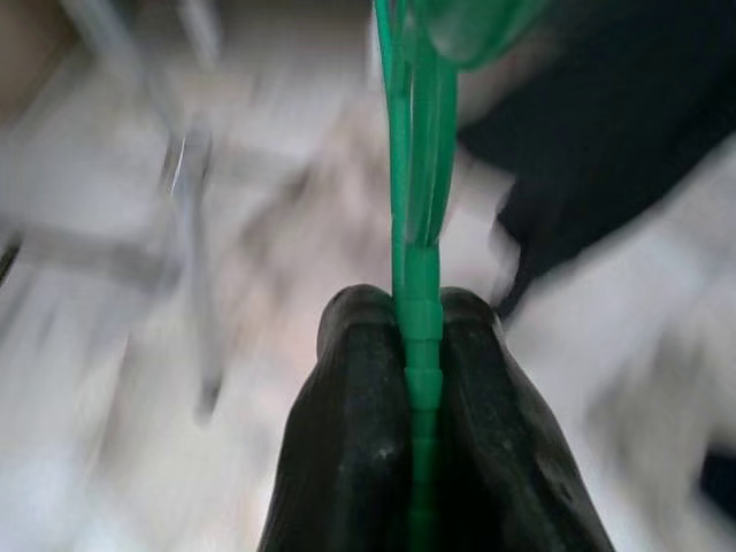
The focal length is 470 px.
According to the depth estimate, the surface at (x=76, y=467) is 669 mm from the camera.
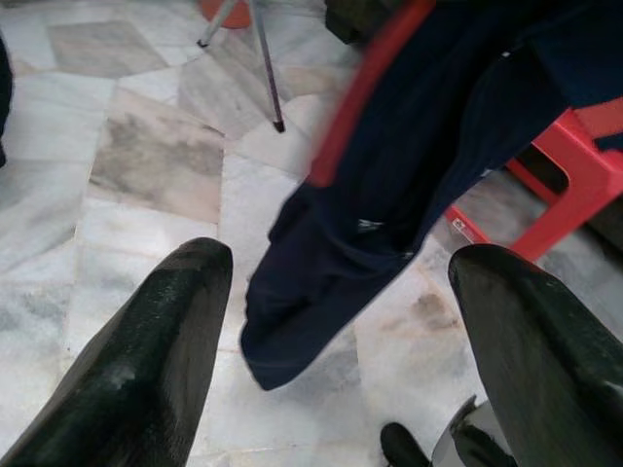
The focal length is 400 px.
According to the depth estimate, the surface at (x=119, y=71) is 1096 mm from the camera.
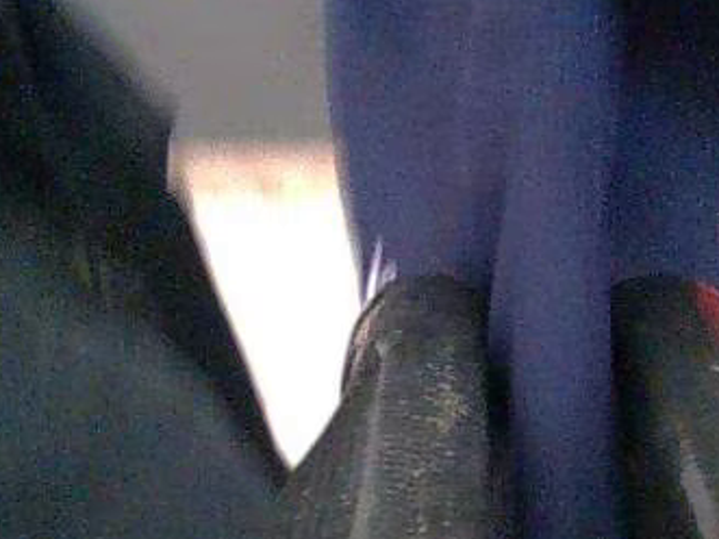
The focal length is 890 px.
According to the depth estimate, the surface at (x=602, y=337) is 71 mm from the camera.
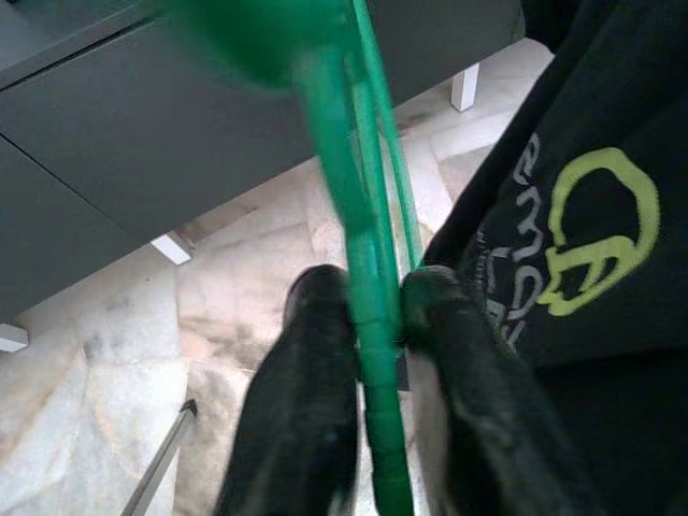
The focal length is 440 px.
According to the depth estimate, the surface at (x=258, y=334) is 864 mm from the camera.
